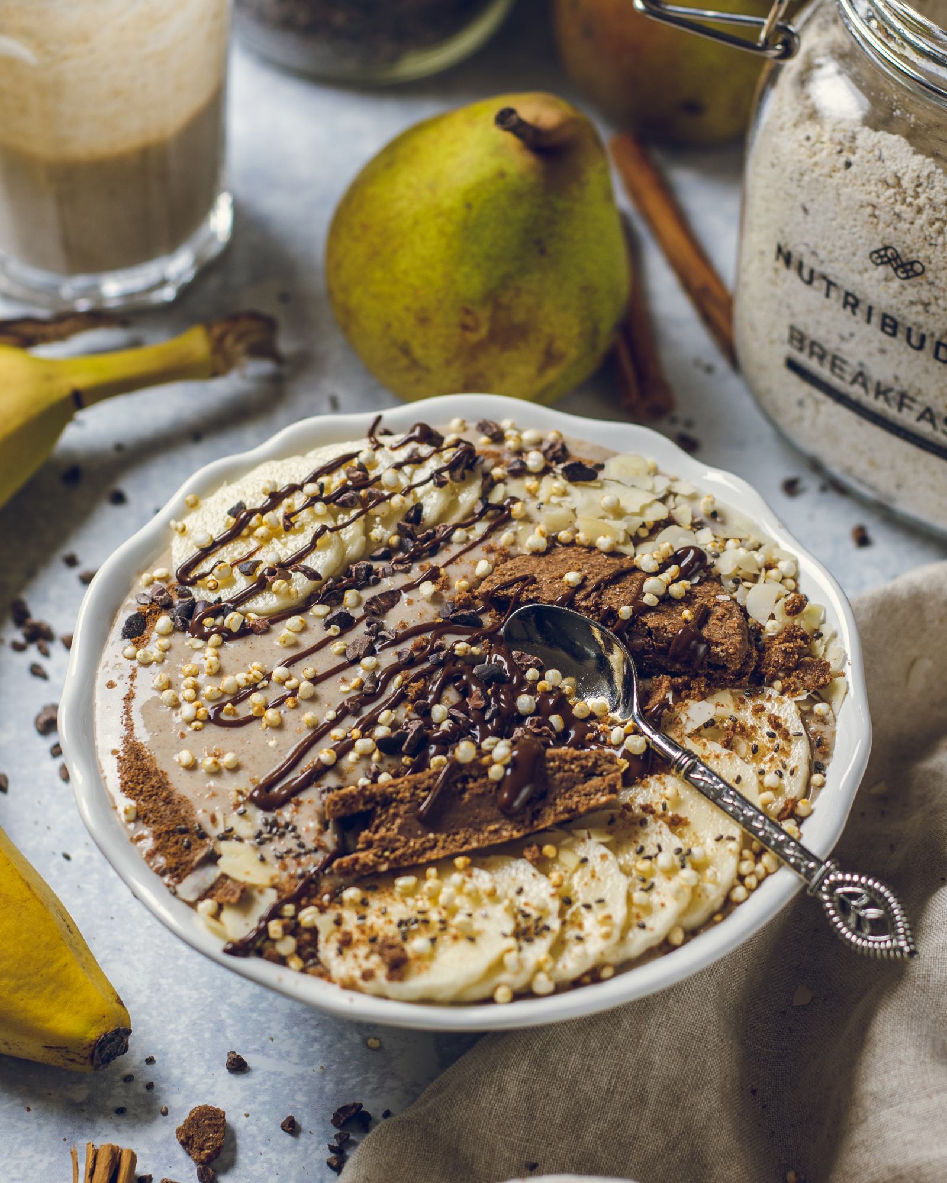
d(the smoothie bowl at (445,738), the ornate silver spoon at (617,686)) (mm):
40
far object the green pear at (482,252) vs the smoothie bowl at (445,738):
green pear
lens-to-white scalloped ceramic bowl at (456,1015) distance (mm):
358
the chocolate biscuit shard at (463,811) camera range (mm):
376
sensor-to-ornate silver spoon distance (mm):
397
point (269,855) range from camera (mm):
376
